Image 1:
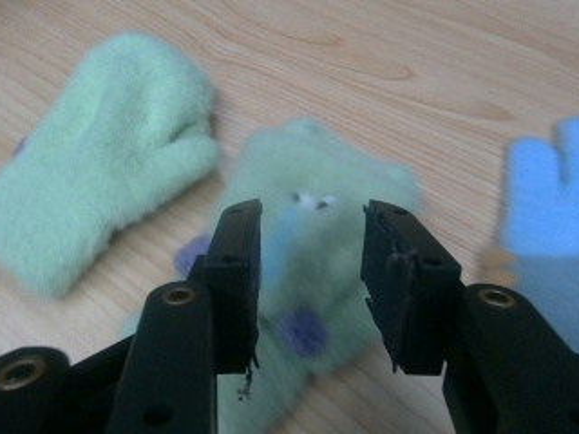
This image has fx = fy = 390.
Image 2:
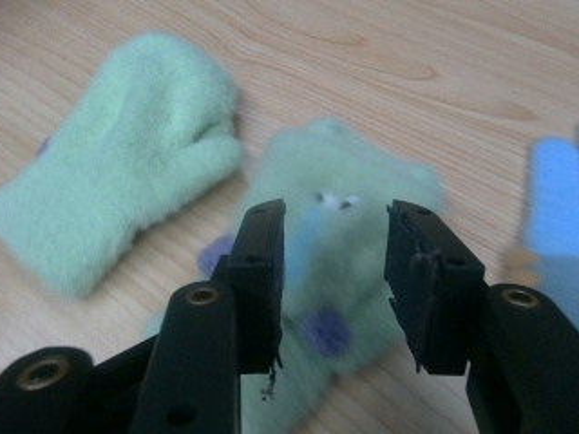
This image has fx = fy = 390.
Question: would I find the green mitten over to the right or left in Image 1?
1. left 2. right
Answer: 1.

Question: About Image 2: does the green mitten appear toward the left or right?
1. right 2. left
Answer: 2.

